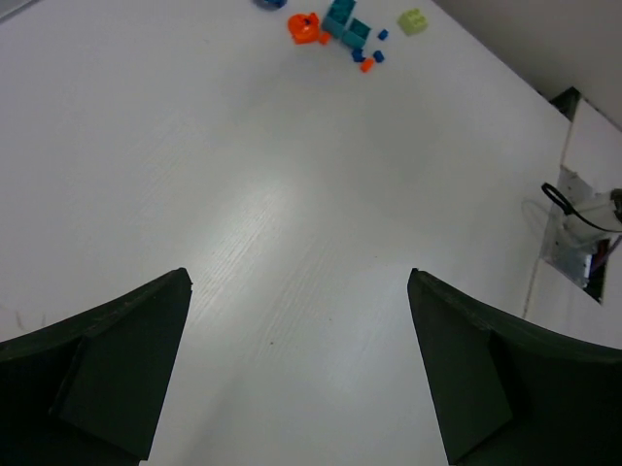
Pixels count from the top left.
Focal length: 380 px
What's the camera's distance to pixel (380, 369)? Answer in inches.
16.4
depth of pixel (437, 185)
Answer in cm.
53.5
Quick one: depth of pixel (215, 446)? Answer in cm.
33.7
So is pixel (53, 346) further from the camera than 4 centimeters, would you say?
yes
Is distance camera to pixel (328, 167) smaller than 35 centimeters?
no
